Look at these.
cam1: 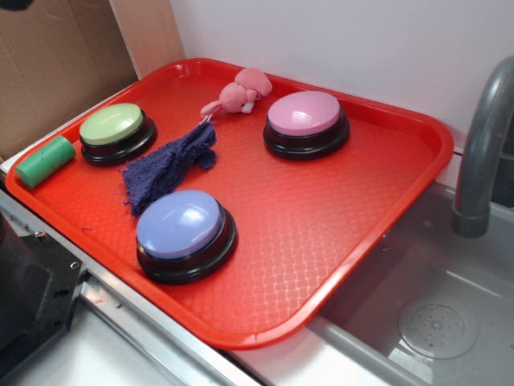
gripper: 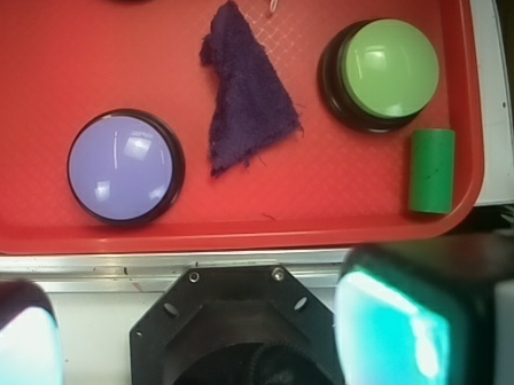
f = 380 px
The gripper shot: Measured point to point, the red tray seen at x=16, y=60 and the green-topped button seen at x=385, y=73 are 278 mm apart.
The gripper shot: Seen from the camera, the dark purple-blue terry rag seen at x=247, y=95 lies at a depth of 268 mm.
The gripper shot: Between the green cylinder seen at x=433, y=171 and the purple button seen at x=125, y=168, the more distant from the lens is the green cylinder.
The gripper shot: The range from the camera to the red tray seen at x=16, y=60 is 261 mm.
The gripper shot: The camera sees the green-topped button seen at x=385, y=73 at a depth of 275 mm.
